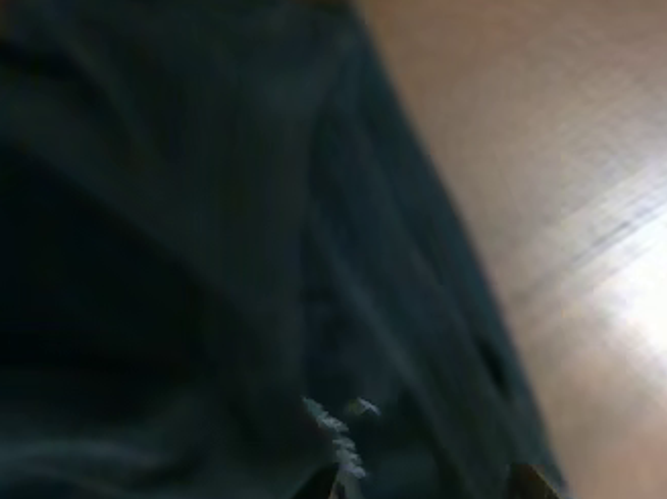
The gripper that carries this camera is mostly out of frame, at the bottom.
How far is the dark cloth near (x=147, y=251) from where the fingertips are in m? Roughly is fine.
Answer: 0.13 m
